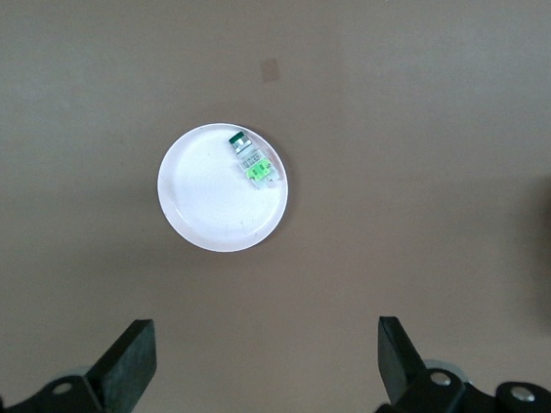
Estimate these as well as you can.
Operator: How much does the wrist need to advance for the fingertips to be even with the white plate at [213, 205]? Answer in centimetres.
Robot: 39.6
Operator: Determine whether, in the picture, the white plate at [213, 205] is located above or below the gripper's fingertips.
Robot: above
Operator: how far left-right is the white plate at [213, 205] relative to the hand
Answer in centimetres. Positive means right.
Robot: -10.8
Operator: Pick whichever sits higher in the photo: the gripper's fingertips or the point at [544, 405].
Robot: the gripper's fingertips
